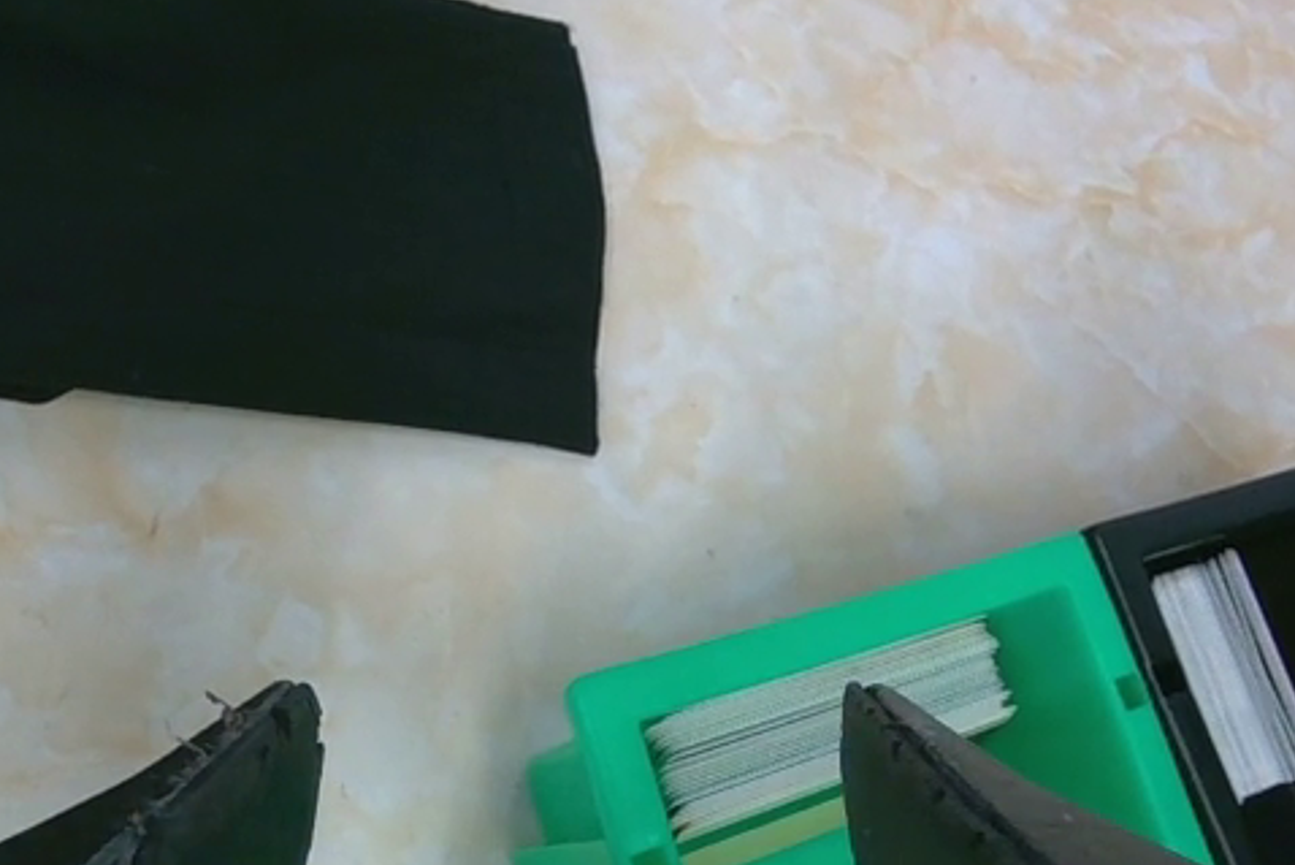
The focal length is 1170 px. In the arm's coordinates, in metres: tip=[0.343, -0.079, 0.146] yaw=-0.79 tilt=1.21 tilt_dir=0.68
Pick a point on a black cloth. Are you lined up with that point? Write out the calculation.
Black cloth: at (20, 155)
Spot straight below the gripper: (421, 826)
Offset right in the image ≈ -0.104 m
Offset up in the image ≈ 0.148 m
Image right, in the arm's axes = (cos(yaw), sin(yaw)) = (cos(-0.79), sin(-0.79)) = (0.704, -0.710)
Image up, in the arm's axes = (-sin(yaw), cos(yaw)) = (0.710, 0.704)
Move = offset right * image right + offset up * image up = -0.104 * (0.704, -0.710) + 0.148 * (0.710, 0.704) = (0.032, 0.178) m
Target = tip + move = (0.343, -0.079) + (0.032, 0.178) = (0.375, 0.099) m
Length of the move = sqrt(0.032^2 + 0.178^2) = 0.181 m
Lined up (within 0.02 m)? 0.181 >= 0.02, so no
